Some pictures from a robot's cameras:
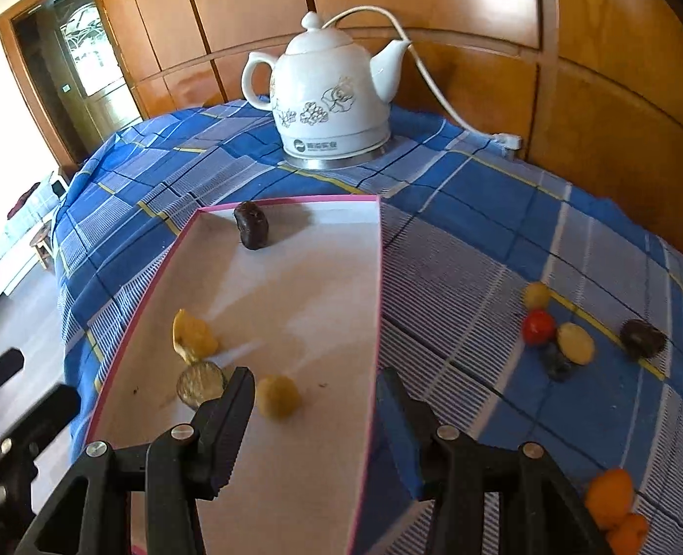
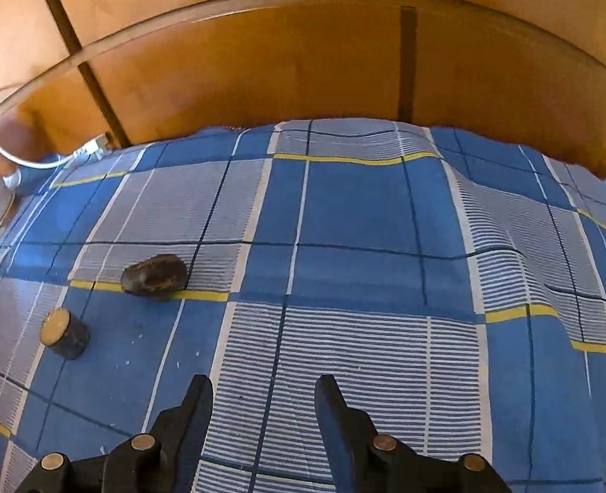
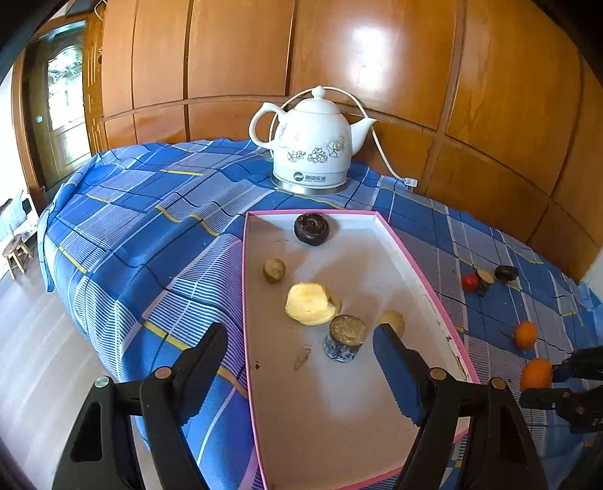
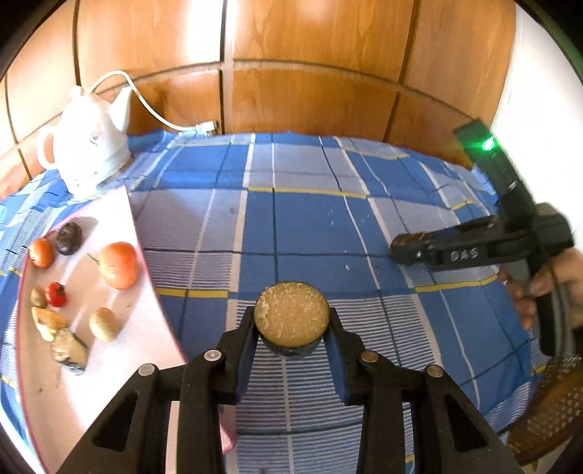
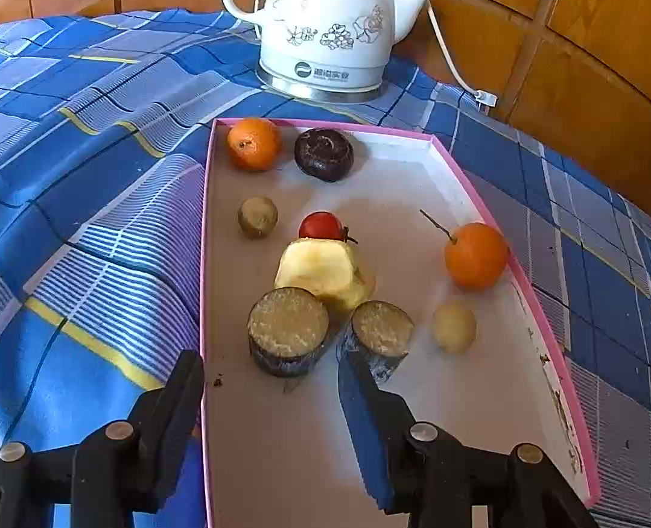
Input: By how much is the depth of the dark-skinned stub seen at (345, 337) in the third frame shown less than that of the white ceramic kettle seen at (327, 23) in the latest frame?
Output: 13.4 centimetres.
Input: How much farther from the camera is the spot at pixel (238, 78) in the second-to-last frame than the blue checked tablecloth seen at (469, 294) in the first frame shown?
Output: 12.0 centimetres.
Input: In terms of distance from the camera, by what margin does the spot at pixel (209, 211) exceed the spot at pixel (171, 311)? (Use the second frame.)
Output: 5.9 centimetres.
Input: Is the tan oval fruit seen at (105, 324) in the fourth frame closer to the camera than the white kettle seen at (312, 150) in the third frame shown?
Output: Yep.
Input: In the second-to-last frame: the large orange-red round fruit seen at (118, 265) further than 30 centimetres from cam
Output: Nope.
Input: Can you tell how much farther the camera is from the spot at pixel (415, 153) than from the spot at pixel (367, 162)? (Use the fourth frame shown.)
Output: 9.3 centimetres.
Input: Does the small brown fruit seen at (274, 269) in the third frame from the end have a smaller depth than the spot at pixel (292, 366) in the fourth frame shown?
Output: Nope.
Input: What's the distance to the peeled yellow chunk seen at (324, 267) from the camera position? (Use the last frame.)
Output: 17.5 centimetres.
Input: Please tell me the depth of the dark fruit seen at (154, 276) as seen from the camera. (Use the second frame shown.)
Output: 18.8 centimetres.
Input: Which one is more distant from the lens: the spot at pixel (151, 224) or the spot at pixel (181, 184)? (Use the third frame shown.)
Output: The spot at pixel (181, 184).
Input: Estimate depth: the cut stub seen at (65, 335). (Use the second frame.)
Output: 17.2 centimetres.
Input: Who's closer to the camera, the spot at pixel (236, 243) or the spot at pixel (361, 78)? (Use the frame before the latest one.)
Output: The spot at pixel (236, 243).
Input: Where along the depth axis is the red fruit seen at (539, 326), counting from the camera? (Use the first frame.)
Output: 17.8 centimetres.
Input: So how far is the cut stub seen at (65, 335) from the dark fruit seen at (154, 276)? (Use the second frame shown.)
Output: 8.7 centimetres.
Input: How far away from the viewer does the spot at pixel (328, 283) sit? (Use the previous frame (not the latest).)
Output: 20.0 centimetres.
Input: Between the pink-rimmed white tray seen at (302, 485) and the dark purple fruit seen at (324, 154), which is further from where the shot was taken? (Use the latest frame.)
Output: The dark purple fruit.
